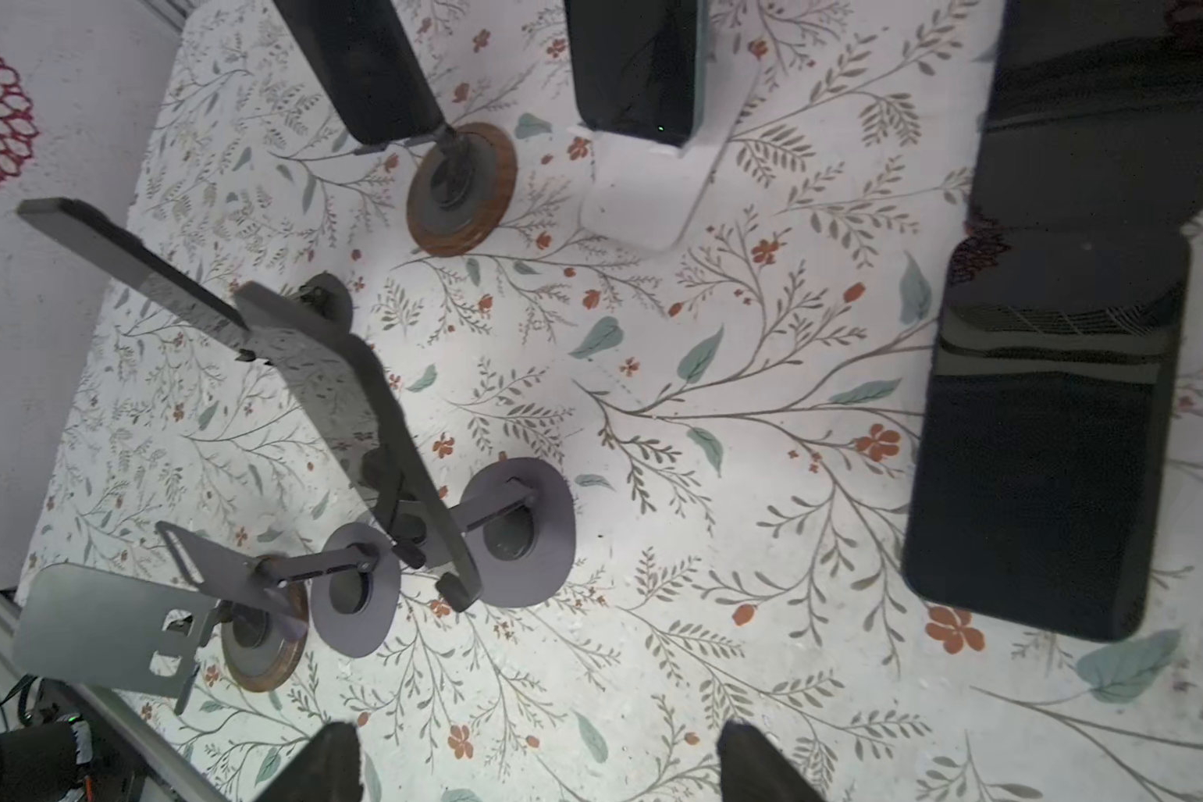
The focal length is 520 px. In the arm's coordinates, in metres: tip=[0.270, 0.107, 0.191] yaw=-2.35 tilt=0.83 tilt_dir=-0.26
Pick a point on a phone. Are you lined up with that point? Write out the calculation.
Phone: pixel (636, 40)
Where the gripper would land if lowered straight down: (715, 648)
Offset right in the picture ≈ 0.000 m
Offset up in the picture ≈ 0.247 m
Picture right, in the arm's axes = (cos(yaw), sin(yaw)) = (cos(-2.35), sin(-2.35)) = (-0.703, -0.711)
Picture up, in the arm's axes = (-sin(yaw), cos(yaw)) = (0.711, -0.703)
Move = offset right * picture right + offset up * picture up = 0.000 * (-0.703, -0.711) + 0.247 * (0.711, -0.703) = (0.176, -0.174) m
New position = tip + move = (0.270, 0.107) + (0.176, -0.174) = (0.446, -0.067) m
Length of the move = sqrt(0.176^2 + (-0.174)^2) = 0.247 m
Lined up (within 0.02 m)? 0.247 >= 0.02, so no
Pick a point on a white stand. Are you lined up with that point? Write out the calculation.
White stand: pixel (642, 200)
Where the gripper would land if lowered straight down: (715, 648)
Offset right in the picture ≈ -0.022 m
Offset up in the picture ≈ 0.230 m
Picture right, in the arm's axes = (cos(yaw), sin(yaw)) = (cos(-2.35), sin(-2.35)) = (-0.703, -0.711)
Picture up, in the arm's axes = (-sin(yaw), cos(yaw)) = (0.711, -0.703)
Move = offset right * picture right + offset up * picture up = -0.022 * (-0.703, -0.711) + 0.230 * (0.711, -0.703) = (0.179, -0.146) m
New position = tip + move = (0.270, 0.107) + (0.179, -0.146) = (0.449, -0.039) m
Length of the move = sqrt(0.179^2 + (-0.146)^2) = 0.231 m
Lined up (within 0.02 m)? 0.231 >= 0.02, so no
